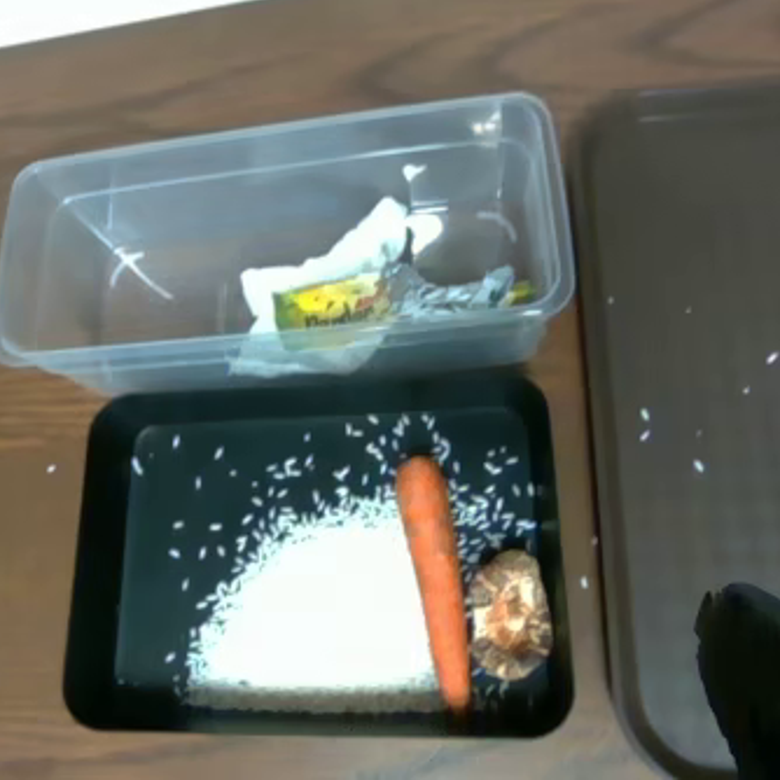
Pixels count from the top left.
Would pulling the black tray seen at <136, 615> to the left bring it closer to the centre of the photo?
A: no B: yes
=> A
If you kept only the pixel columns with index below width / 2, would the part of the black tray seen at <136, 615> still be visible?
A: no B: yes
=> B
